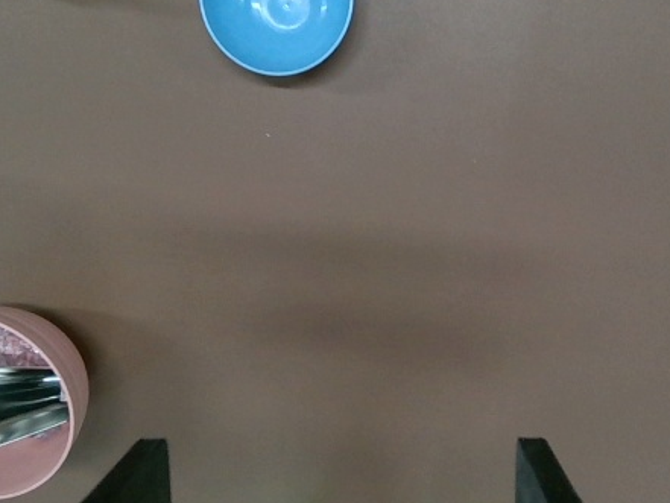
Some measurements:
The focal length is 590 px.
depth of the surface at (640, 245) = 57.9 centimetres
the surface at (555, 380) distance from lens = 62.6 centimetres
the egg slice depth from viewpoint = not in the image
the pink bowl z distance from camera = 64.1 centimetres
